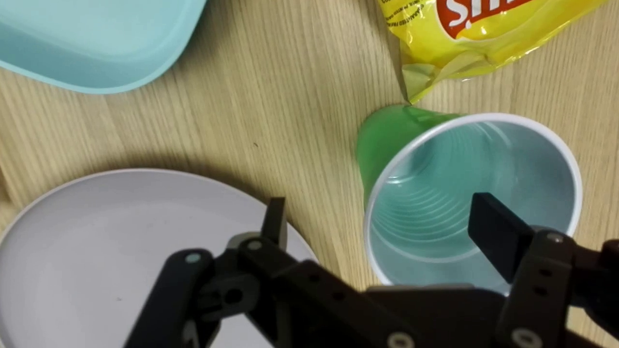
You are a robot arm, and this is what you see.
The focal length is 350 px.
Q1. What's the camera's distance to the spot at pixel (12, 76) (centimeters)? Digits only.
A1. 22.7

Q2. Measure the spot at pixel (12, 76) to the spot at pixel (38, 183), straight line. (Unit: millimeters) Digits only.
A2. 74

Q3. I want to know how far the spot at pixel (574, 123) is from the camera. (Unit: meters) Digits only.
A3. 0.265

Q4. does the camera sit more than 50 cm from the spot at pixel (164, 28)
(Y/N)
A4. N.

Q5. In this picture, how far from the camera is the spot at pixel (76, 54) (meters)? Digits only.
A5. 0.219

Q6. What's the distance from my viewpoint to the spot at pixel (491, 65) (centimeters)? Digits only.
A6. 24.1

